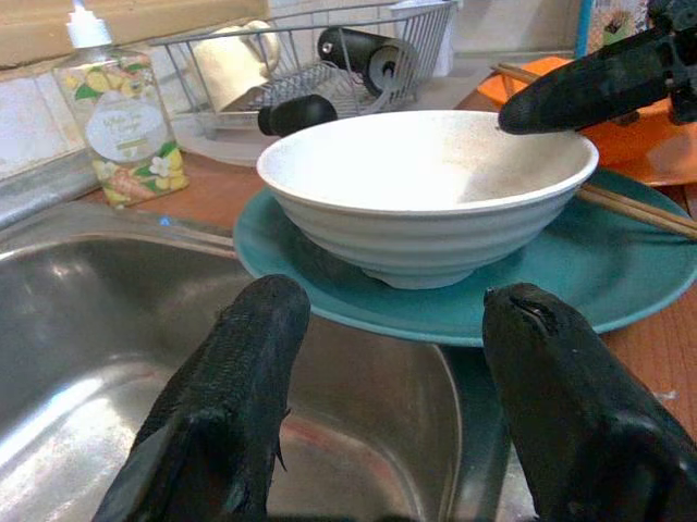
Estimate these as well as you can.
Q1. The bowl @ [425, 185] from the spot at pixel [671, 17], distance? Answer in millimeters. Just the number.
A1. 140

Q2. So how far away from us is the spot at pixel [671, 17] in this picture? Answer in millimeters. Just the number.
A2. 183

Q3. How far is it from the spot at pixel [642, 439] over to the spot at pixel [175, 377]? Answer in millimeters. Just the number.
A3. 66

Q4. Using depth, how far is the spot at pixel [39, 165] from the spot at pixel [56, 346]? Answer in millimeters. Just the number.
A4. 187

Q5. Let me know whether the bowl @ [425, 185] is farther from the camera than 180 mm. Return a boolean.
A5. True

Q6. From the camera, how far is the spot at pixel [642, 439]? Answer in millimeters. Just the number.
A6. 57

